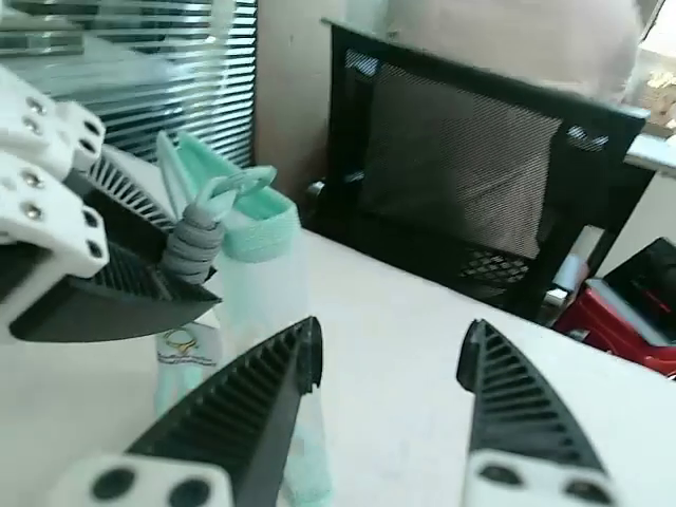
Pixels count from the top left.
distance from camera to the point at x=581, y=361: 51 cm
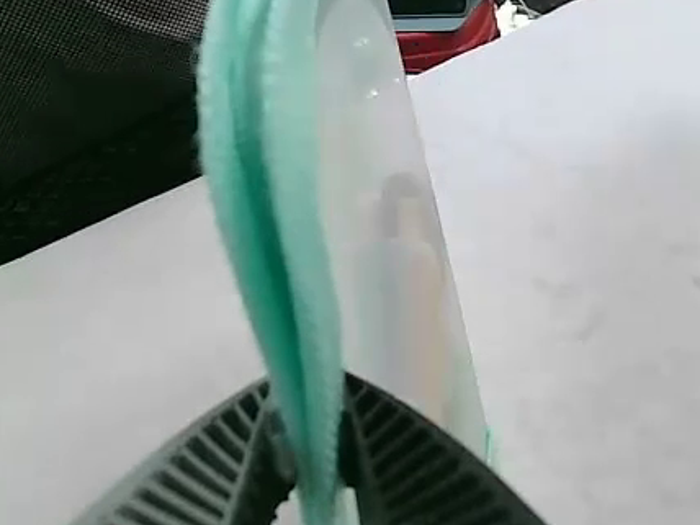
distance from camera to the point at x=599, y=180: 37 cm
